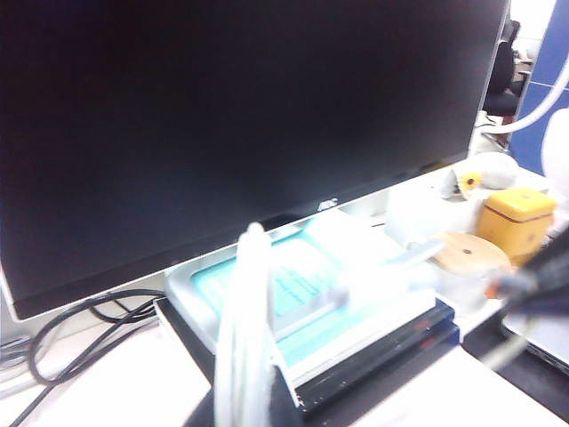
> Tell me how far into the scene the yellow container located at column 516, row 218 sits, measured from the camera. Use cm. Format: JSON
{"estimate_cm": 54}
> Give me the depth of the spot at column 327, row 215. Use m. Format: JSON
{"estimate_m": 0.55}
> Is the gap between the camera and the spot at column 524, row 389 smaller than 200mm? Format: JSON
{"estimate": false}
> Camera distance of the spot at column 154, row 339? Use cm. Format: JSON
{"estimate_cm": 48}
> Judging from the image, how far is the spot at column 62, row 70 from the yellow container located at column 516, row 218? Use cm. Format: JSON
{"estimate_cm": 54}
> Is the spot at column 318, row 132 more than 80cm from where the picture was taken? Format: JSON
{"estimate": false}
